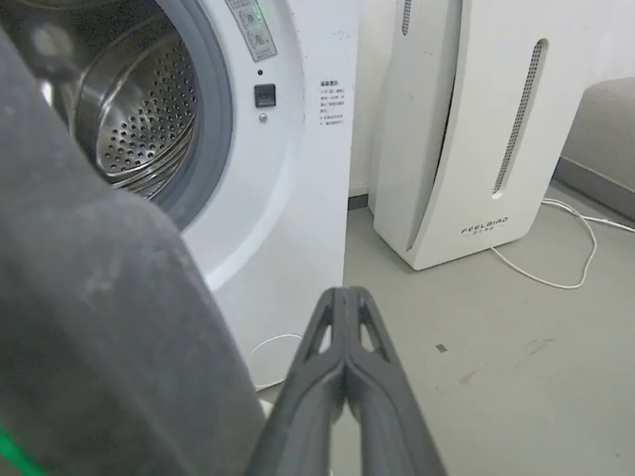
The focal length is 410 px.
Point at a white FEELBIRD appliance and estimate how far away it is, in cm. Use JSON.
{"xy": [496, 42], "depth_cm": 67.7}
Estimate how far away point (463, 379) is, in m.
0.759
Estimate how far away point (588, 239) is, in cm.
115.0
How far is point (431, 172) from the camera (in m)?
0.848
